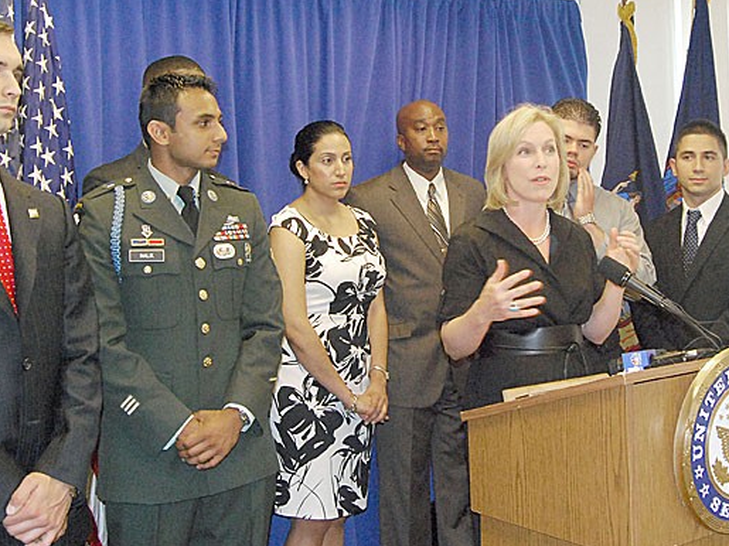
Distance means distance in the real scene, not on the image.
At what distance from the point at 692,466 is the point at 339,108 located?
89.0 inches

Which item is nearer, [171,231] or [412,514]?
[171,231]

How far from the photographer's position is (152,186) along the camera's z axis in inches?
98.2

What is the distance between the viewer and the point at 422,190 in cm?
362

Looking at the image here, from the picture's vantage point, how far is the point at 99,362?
7.26 feet

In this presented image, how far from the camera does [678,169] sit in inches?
141

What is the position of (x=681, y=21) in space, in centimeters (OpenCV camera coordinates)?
(172, -136, 500)

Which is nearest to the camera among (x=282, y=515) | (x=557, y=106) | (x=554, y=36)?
(x=282, y=515)

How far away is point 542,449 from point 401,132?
1.93m

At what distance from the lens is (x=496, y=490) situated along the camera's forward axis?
2.28m

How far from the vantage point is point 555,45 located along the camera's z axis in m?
4.47

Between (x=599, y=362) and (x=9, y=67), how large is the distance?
174 centimetres

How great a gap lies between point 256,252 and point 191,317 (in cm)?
29

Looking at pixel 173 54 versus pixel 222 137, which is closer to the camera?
pixel 222 137

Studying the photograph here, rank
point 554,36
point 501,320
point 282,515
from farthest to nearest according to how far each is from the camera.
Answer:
point 554,36, point 282,515, point 501,320

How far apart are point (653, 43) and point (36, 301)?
12.9 feet

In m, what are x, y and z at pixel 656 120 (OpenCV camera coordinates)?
(1.57, -0.82, 4.97)

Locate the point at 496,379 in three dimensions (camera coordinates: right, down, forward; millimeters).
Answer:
(373, 304, 2602)

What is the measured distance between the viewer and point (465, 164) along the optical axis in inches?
164

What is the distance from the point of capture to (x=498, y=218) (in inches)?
103

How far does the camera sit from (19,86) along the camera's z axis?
2.10m

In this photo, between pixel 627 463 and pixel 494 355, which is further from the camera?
pixel 494 355

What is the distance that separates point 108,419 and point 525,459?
3.51ft
